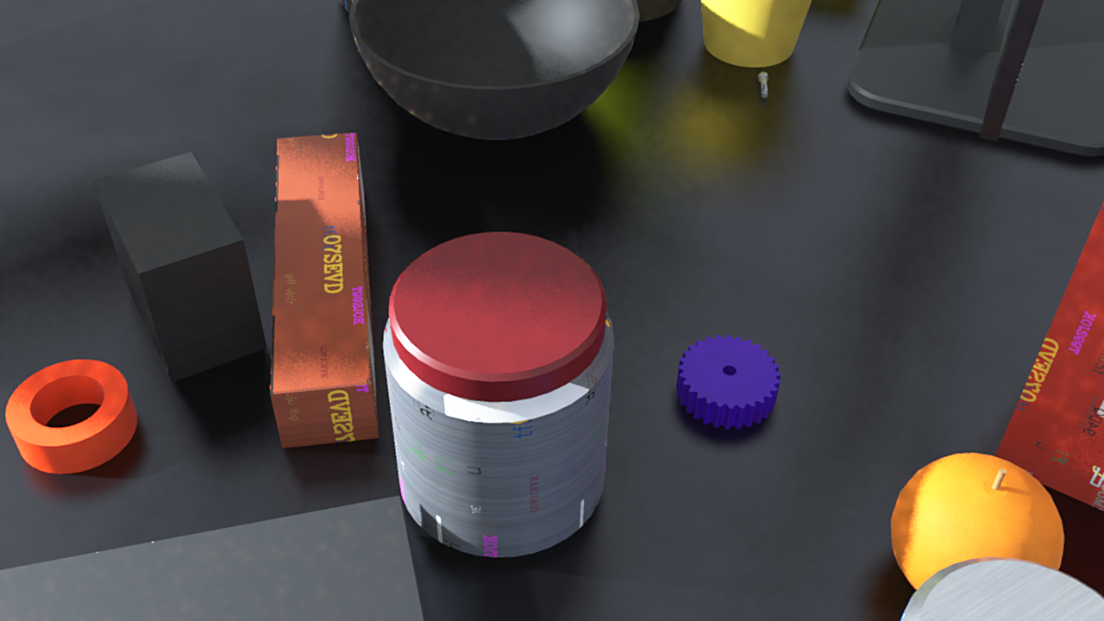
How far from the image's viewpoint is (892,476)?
52.5cm

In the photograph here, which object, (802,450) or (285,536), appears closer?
(285,536)

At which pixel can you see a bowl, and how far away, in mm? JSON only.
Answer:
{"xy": [494, 59], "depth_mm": 764}

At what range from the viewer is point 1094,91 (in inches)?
29.06

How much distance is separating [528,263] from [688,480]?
13.3 centimetres

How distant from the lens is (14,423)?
51.6 centimetres

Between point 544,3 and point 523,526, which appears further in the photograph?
point 544,3

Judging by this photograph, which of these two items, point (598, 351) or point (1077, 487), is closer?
point (598, 351)

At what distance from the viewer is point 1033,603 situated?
1.152ft

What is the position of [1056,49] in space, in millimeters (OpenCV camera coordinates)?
(333, -172, 774)

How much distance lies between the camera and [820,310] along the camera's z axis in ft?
1.98

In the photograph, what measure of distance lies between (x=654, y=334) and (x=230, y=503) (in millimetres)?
219

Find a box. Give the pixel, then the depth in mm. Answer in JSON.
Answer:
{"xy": [322, 295], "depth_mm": 552}

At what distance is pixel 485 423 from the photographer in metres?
0.43

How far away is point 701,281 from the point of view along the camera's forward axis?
0.62m

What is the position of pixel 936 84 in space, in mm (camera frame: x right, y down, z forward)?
(243, -143, 742)

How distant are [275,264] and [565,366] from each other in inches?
8.01

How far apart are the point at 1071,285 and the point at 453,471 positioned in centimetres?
25.0

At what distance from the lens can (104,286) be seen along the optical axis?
60.9 centimetres
